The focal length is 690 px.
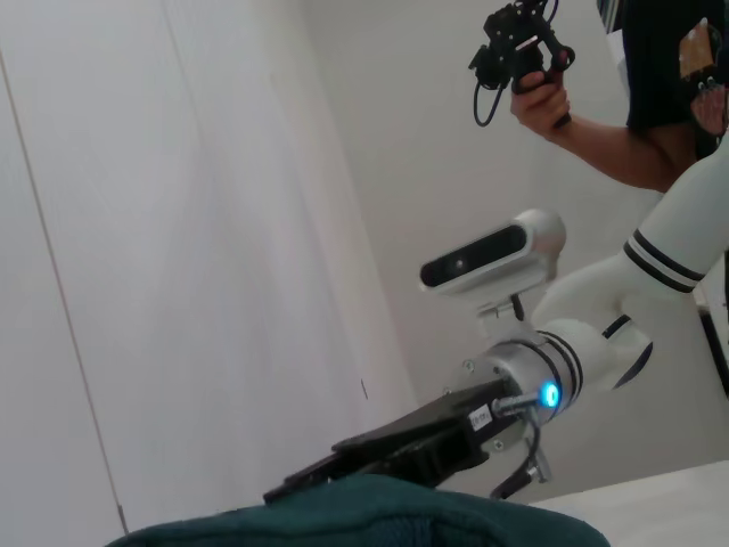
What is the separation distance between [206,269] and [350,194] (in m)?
0.821

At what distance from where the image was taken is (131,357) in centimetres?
71.6

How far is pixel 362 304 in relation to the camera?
1.508 metres

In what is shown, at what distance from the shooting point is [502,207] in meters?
1.656

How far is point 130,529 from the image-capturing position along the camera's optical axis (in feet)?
2.117

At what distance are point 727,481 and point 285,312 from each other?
2.116 ft

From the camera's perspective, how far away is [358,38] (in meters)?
1.743

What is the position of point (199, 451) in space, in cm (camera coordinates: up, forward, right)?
(-19.6, 78.2, -17.6)

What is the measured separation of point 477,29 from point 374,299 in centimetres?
69.2

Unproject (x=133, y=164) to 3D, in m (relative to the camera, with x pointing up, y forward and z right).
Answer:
(0.133, 0.824, -0.263)

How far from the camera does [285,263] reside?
3.817 ft

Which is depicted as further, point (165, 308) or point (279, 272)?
point (279, 272)

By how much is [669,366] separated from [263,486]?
1076 mm

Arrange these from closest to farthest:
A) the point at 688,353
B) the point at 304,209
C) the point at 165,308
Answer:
the point at 165,308, the point at 304,209, the point at 688,353

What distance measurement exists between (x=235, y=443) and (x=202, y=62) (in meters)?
0.598

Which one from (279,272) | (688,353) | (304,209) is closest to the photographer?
(279,272)

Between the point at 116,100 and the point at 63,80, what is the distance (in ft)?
0.292

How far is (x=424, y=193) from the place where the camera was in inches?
67.07

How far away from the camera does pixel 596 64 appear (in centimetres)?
165.0

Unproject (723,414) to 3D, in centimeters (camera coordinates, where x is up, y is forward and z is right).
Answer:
(-30.4, 155.1, 81.2)

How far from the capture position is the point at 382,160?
68.12 inches

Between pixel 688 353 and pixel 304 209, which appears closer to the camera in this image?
pixel 304 209

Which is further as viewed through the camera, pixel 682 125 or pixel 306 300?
pixel 306 300
